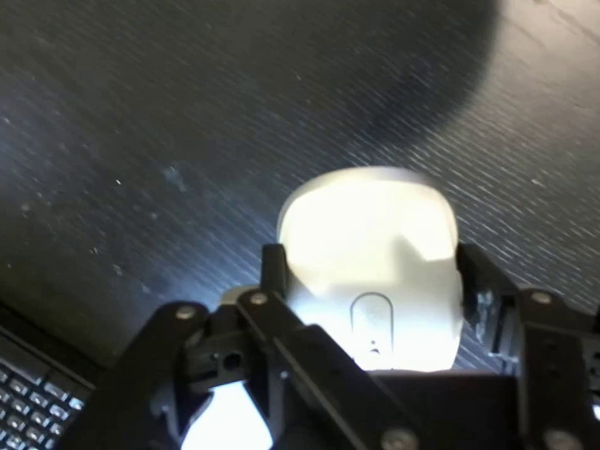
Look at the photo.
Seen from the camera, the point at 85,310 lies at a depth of 0.366 m.
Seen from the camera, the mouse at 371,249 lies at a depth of 0.141 m.
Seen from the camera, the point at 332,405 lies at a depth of 0.078 m.
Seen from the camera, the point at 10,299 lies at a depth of 0.376 m.
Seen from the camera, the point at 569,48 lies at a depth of 0.226 m.
